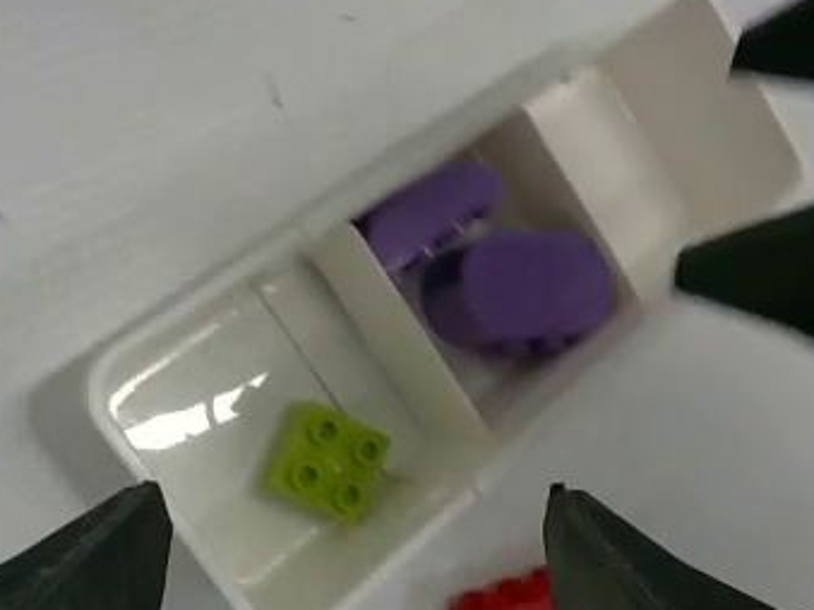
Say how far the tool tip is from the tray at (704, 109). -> ~29.4 cm
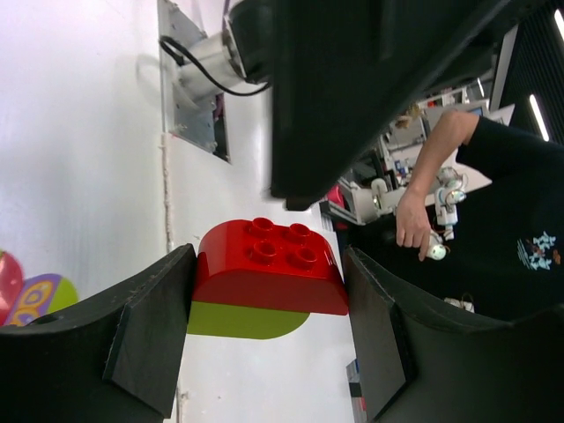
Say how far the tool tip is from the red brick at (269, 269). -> ~2.2 cm
